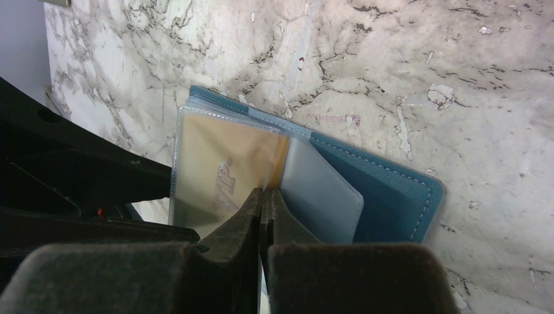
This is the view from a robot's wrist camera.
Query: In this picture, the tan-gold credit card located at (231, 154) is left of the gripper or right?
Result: Looks like left.
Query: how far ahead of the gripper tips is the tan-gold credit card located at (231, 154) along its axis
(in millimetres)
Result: 14 mm from the fingertips.
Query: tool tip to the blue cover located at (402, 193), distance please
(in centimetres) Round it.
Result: About 7 cm straight-line.
